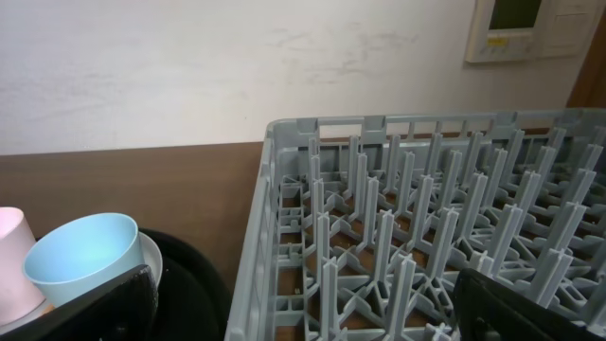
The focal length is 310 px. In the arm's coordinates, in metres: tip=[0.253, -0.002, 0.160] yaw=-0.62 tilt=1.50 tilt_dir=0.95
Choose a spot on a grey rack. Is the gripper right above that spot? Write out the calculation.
Grey rack: at (425, 218)
Where the gripper would land: below the picture
Gap right in the picture ~ 0.127 m
Gap up in the picture ~ 0.195 m
Picture right, in the arm's axes = (cos(yaw), sin(yaw)) = (cos(-0.62), sin(-0.62)) = (0.814, -0.581)
Picture up, in the arm's axes = (-sin(yaw), cos(yaw)) = (0.581, 0.814)
Move = gap right * picture right + gap up * picture up = 0.127 * (0.814, -0.581) + 0.195 * (0.581, 0.814) = (0.217, 0.085) m
New position = tip + move = (0.253, -0.002) + (0.217, 0.085) = (0.470, 0.083) m
Length of the move = sqrt(0.217**2 + 0.085**2) = 0.233 m
Lined up (within 0.02 m)? 0.233 >= 0.02, so no
